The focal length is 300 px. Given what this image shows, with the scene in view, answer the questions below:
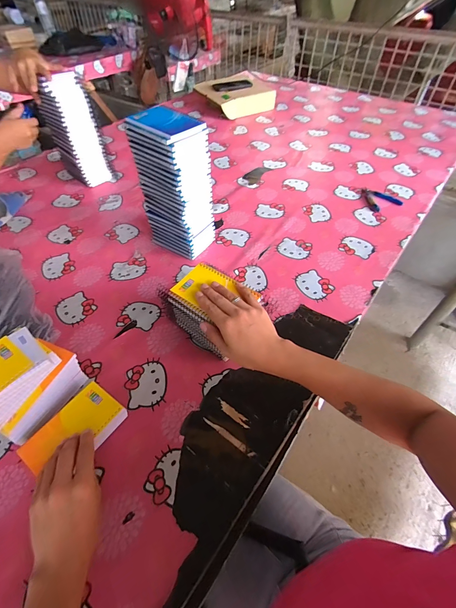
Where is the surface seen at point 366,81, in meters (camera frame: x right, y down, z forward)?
(0.707, -1.135, 1.502)

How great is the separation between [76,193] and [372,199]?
914 mm

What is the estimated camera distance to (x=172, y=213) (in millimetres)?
651

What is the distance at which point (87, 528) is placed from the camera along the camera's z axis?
33.7 centimetres

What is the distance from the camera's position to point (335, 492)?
121.9 centimetres

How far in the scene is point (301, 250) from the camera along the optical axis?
745 mm

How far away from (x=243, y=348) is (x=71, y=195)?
827 millimetres

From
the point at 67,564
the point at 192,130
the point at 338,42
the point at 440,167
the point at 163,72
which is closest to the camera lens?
the point at 67,564

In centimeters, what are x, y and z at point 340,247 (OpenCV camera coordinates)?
(28.8, -14.4, 75.4)

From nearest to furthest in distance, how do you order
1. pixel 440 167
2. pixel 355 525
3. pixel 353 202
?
pixel 353 202
pixel 440 167
pixel 355 525

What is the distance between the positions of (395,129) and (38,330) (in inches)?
57.12

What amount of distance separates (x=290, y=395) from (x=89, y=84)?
2497mm

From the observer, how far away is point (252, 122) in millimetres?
1278

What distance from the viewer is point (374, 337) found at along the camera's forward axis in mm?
1560

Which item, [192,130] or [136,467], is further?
[192,130]

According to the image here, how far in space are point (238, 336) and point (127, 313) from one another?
11.97 inches

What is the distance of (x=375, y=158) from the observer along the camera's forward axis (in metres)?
1.03

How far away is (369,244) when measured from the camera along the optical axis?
75.4cm

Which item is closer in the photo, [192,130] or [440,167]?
[192,130]

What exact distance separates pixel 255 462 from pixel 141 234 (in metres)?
0.61

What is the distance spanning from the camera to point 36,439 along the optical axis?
0.43 meters

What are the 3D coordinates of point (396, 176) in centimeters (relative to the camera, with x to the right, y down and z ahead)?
(55.8, -42.1, 97.4)

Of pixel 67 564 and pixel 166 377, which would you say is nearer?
pixel 67 564
